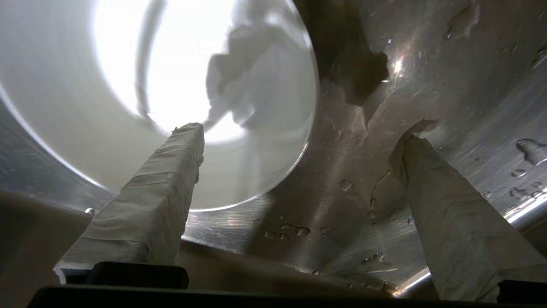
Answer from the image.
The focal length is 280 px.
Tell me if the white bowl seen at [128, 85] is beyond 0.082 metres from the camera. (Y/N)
Y
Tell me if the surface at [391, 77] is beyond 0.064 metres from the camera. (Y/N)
Y
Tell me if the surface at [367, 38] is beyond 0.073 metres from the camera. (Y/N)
Y
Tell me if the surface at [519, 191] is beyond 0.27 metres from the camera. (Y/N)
N
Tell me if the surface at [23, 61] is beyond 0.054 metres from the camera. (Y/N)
Y
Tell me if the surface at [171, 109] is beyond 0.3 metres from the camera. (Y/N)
N
